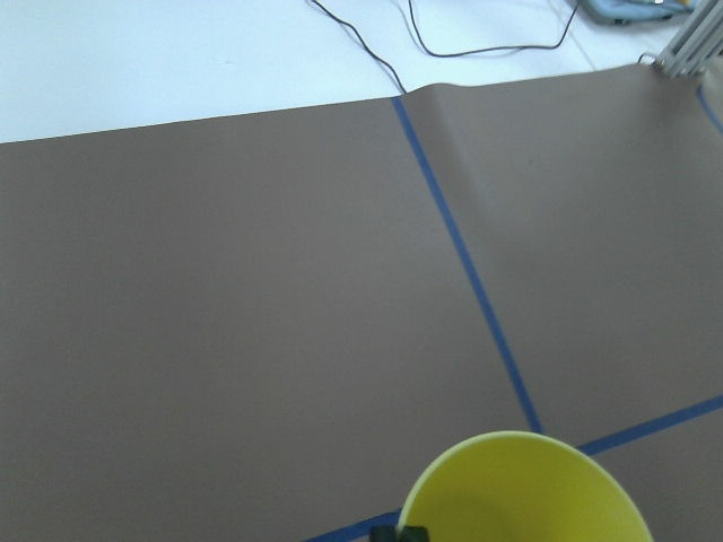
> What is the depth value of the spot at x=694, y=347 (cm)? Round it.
49cm, roughly.
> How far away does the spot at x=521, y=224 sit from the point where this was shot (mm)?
It's about 529mm away.
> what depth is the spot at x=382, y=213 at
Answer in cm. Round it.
Around 51cm.
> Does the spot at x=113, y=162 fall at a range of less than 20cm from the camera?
no
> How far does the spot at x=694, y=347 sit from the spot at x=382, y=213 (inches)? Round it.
They're about 13in apart.
